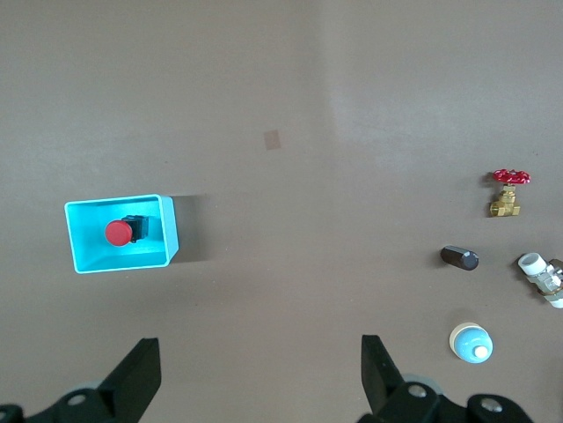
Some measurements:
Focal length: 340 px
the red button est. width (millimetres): 40
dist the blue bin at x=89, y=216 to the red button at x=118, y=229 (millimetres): 92
